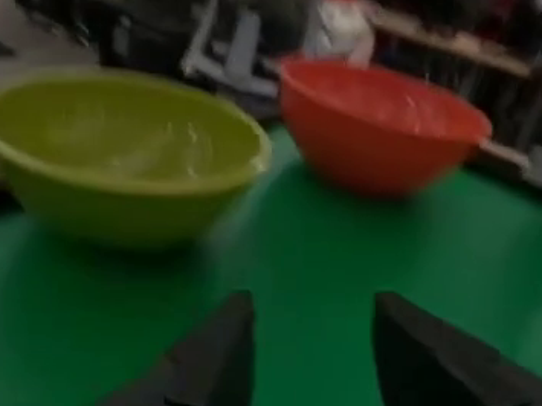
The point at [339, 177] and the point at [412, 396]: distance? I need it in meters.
Approx. 0.421 m.
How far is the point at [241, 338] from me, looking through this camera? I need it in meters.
Approx. 0.086 m.
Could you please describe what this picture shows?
A blurry view shows a yellow-green bowl and a red-orange bowl on a green surface, with dark gripper fingers at the bottom and clutter in the background.
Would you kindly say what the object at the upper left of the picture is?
A yellow-green bowl.
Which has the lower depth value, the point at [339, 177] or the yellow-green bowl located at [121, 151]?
The yellow-green bowl located at [121, 151].
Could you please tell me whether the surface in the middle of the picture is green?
Yes, the surface is green.
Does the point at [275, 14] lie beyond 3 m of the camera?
Nope.
